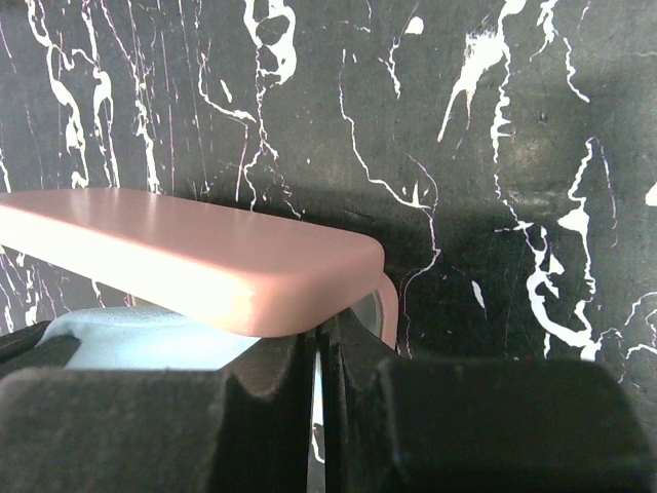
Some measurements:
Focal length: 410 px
1. Camera-to-spot at column 611, row 252 range?
121 mm.
2. Guess how far the spot at column 121, row 337 is from the lens.
177 mm.
3. Compute the norm of the vector from the spot at column 502, row 120 to the spot at column 121, row 337.
175 mm.
4. What is the Euclidean distance between the spot at column 133, row 343 and the spot at column 611, row 252?
188 mm.
5. Work out how far the spot at column 592, row 57 is from the spot at column 113, row 143.
240 mm.
